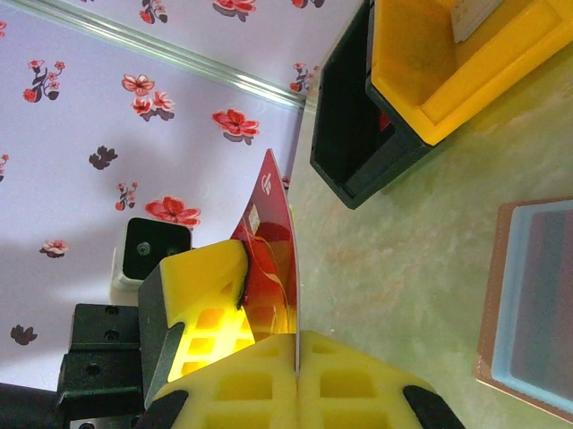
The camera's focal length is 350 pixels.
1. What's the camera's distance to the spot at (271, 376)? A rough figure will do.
I'd say 0.07 m.
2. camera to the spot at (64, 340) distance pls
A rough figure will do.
I'd estimate 0.64 m.
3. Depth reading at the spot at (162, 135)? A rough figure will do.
Maybe 0.80 m.
